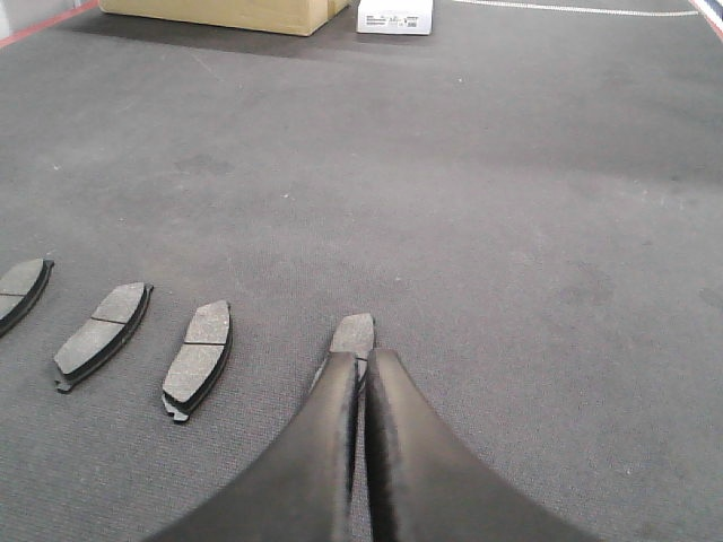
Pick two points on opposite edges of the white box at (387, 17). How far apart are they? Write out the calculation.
Real size ≈ 13.7 cm
Edges: (358, 17), (432, 17)
Size in the image = 432 - 358 = 74 px
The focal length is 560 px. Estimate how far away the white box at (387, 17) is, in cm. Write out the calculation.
Distance = focal length * real size / size in the image = 560 * 13.7 / 74 = 103.7 cm
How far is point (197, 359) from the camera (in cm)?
41.4
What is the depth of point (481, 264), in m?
0.53
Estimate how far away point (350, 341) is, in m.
0.43
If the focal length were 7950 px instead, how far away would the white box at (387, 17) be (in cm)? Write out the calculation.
Distance = focal length * real size / size in the image = 7950 * 13.7 / 74 = 1471.8 cm
